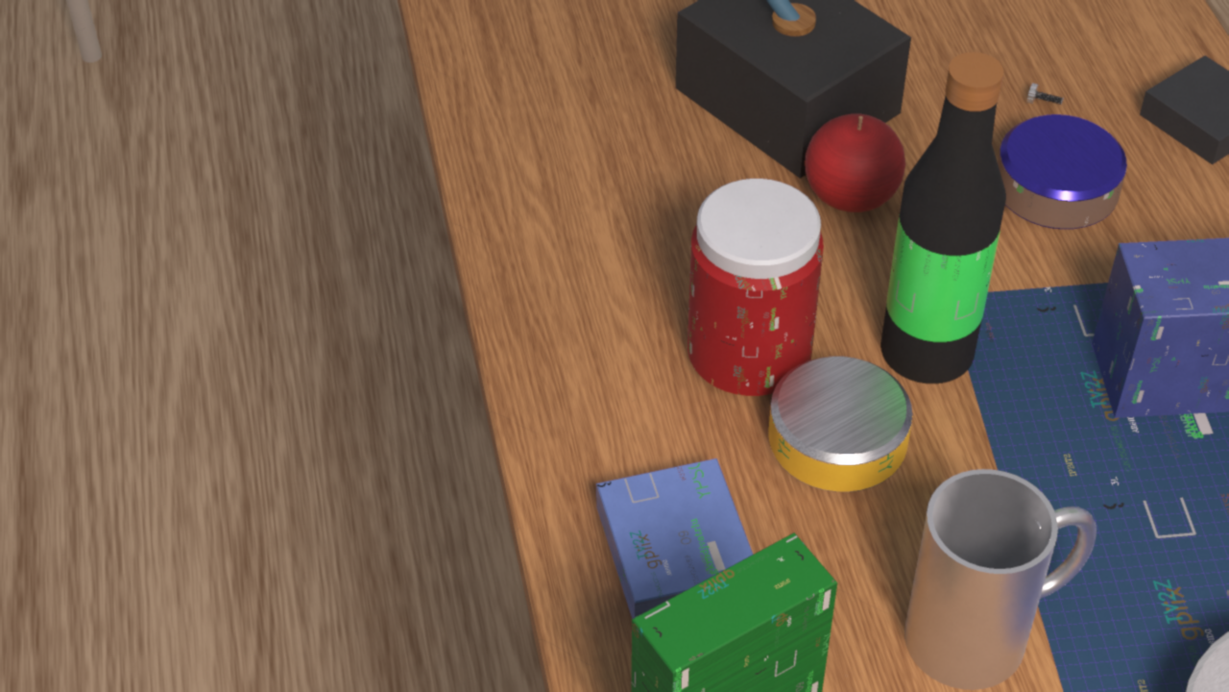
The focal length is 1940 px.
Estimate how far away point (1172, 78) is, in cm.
138.2
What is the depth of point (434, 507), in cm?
221.4
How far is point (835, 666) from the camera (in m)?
1.086
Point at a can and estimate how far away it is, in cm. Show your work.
Position in the image: (839, 424)
Opposite edges: (770, 418), (909, 430)
Apparent size = √((909 − 770)² + (430 − 418)²) = 140 px
Real size ≈ 8.2 cm
Distance = focal length × real size ÷ apparent size = 1940 × 8.2 ÷ 140 = 113.6 cm
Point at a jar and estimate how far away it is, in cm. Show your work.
Position in the image: (753, 284)
Opposite edges: (748, 395), (761, 178)
Apparent size = √((761 − 748)² + (395 − 178)²) = 217 px
Real size ≈ 13.6 cm
Distance = focal length × real size ÷ apparent size = 1940 × 13.6 ÷ 217 = 121.6 cm
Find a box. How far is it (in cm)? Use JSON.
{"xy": [1193, 108], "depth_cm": 136.0}
